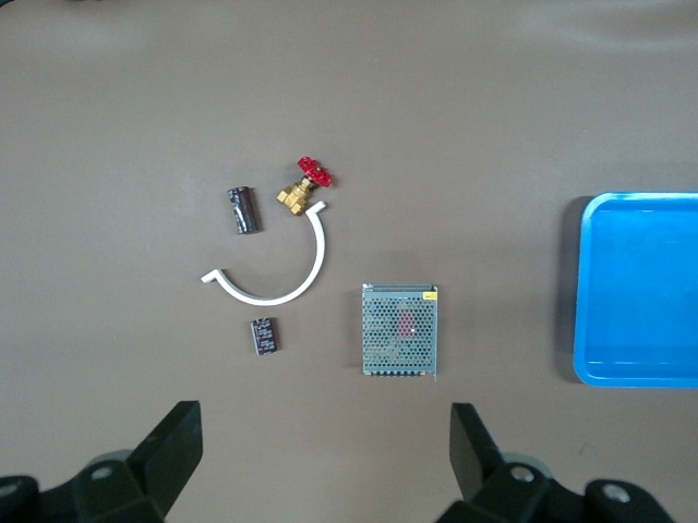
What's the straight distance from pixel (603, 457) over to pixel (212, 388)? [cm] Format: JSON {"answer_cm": 58.4}
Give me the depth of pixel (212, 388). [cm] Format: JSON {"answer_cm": 62.0}
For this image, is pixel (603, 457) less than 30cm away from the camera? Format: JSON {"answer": false}
